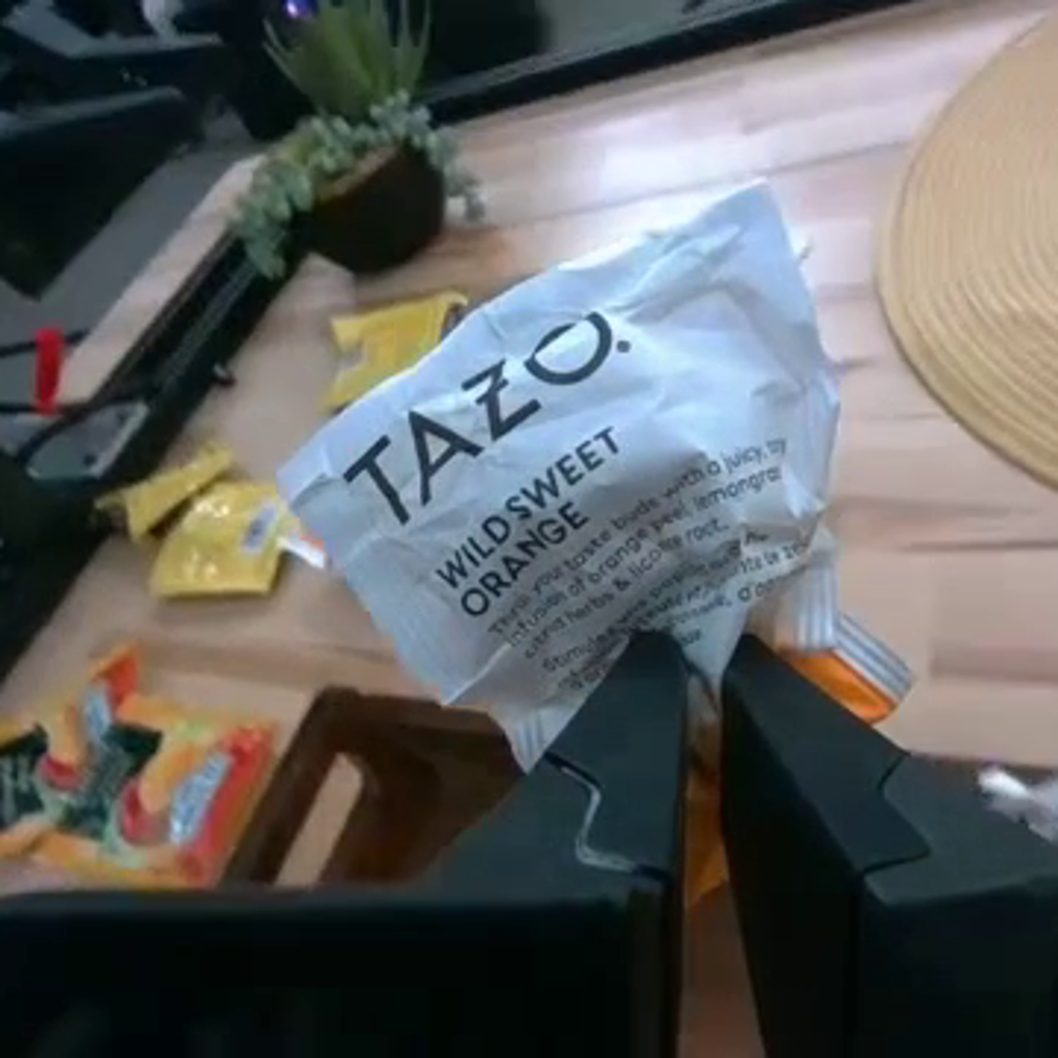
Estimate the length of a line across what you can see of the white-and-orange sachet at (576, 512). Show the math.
Real size ≈ 5.8 cm
Edge pixels: (338, 575), (833, 445)
Size in pixels = √((833 - 338)² + (575 - 445)²) = 512 px
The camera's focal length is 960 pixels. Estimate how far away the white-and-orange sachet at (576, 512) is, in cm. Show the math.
Distance from the camera = focal length × real size / size in pixels = 960 × 5.8 / 512 = 10.9 cm
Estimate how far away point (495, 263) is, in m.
0.498
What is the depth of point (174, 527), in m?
0.453
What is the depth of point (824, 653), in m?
0.110
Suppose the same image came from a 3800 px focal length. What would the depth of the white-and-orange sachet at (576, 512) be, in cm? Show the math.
Distance from the camera = focal length × real size / size in pixels = 3800 × 5.8 / 512 = 43.0 cm
